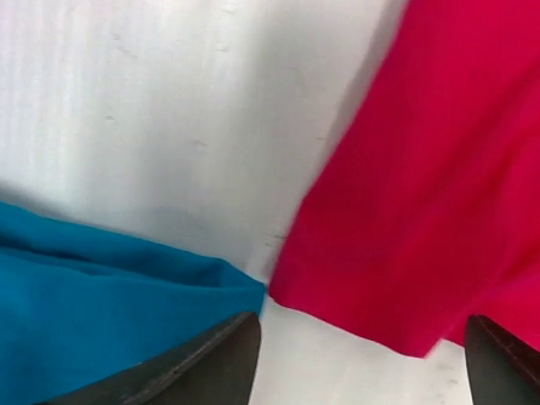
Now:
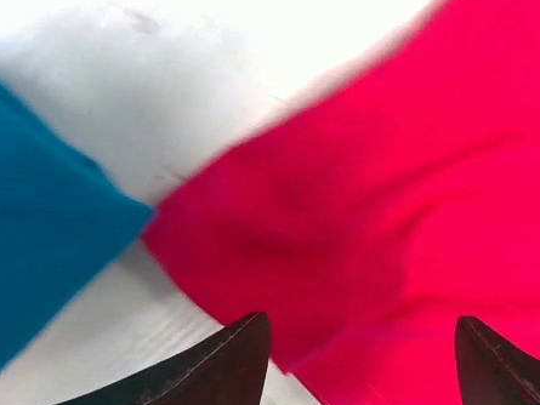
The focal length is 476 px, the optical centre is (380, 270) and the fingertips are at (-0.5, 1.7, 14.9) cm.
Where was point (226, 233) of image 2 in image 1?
[333, 264]
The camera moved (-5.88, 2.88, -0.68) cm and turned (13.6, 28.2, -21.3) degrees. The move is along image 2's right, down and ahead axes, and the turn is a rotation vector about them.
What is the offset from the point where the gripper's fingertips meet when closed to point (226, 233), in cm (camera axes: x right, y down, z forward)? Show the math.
Same point in image 1: (333, 264)
Lens distortion: small
Corrected for the turn = (333, 264) rotated by (-13.6, -28.2, 21.3) degrees = (45, 317)
Shift in x = 45 - 226 = -181 px
Pixels from centre = 45 - 380 = -335 px
Depth = (focal length * move right - pixels from centre * move ahead) / shift = (476 * (-5.88) - (-335) * (-0.68)) / (-181) = (-2798.88 - 227.8) / (-181) = -3026.68 / (-181) = 16.7 cm
Right of the camera = (x - centre x) * depth / focal length = (226 - 380) * 16.7 / 476 = -5.4 cm
Down from the camera = (y - centre y) * depth / focal length = (233 - 270) * 16.7 / 476 = -1.3 cm
From the fingertips = (right, down, depth) - fingertips = (-5.4, -1.3, 16.7) - (-0.5, 1.7, 14.9) = (-4.9, -3.0, 1.8) cm
Between the fingers? no
